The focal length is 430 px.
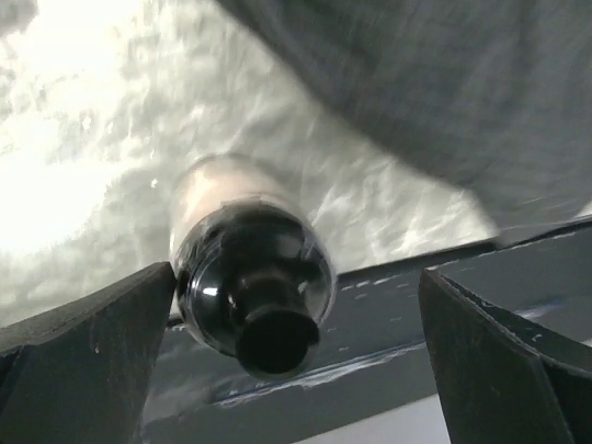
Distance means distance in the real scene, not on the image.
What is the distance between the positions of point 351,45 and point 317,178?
0.08 metres

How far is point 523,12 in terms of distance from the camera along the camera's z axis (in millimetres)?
228

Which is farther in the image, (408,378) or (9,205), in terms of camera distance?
(408,378)

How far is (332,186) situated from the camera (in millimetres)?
268

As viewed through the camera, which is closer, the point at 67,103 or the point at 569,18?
the point at 67,103

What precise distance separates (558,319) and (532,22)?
25.2cm

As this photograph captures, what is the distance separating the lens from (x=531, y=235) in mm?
313

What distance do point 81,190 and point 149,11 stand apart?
9.8 centimetres

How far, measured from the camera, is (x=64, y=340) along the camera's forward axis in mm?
86

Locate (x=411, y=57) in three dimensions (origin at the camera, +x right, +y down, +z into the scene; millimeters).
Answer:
(60, -85, 220)

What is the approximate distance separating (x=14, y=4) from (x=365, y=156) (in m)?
0.19

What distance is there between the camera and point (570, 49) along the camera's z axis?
247 mm

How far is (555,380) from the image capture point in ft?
0.21

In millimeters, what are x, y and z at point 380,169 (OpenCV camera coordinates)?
(55, -34, 273)

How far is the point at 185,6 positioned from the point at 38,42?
0.07m

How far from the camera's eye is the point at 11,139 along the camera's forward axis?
0.22 m

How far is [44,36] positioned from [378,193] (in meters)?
0.20

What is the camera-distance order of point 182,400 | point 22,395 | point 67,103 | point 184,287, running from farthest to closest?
1. point 182,400
2. point 67,103
3. point 184,287
4. point 22,395

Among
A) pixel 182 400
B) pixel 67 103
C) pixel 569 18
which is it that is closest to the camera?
pixel 67 103

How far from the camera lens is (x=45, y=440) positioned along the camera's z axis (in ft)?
0.27

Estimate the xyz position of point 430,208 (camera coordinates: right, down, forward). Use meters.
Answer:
(0.093, -0.009, 0.292)

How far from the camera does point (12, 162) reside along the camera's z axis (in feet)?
0.72

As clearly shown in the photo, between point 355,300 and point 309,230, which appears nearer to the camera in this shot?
point 309,230
